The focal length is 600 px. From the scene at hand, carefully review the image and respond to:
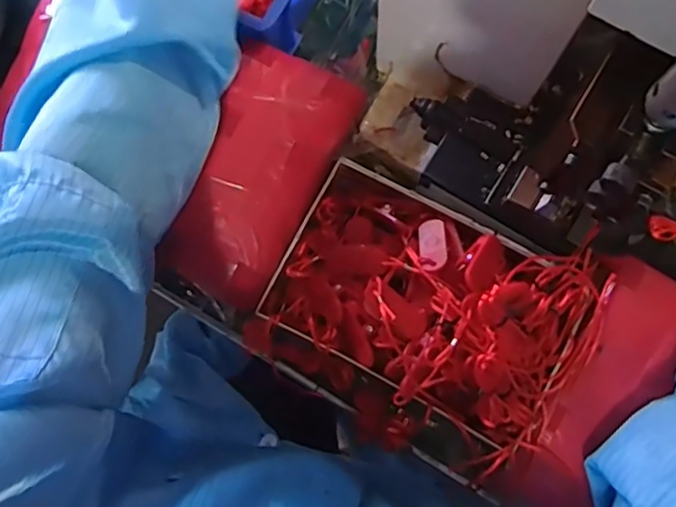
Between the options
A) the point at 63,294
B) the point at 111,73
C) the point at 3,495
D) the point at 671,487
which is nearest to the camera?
the point at 3,495

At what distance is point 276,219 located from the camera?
46.2 centimetres

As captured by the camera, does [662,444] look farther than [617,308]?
No

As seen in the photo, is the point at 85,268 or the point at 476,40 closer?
the point at 85,268

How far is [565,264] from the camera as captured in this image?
0.426m

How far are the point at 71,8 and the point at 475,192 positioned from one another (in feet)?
1.039

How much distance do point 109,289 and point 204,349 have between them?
1.015ft

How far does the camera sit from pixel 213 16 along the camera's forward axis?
0.401 meters

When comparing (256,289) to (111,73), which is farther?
(256,289)

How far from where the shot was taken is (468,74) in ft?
1.528

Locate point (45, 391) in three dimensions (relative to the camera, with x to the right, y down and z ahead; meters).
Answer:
(-0.131, 0.062, 0.268)

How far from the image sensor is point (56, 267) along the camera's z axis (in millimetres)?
318

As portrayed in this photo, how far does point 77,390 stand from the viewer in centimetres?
29.1

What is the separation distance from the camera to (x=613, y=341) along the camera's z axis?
0.421 meters

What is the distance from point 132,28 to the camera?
371 millimetres

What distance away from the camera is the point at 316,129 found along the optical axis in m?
0.472

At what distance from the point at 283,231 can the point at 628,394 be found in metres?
0.273

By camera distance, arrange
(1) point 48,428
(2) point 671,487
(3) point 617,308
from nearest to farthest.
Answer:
(1) point 48,428 < (2) point 671,487 < (3) point 617,308

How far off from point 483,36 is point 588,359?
0.238m

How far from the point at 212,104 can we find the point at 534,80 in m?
0.235

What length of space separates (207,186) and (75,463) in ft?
0.773

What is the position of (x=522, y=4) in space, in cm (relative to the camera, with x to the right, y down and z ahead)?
(11.5, -15.5, 37.2)

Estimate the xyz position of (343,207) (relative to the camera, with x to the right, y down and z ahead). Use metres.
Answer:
(0.004, -0.036, 0.470)
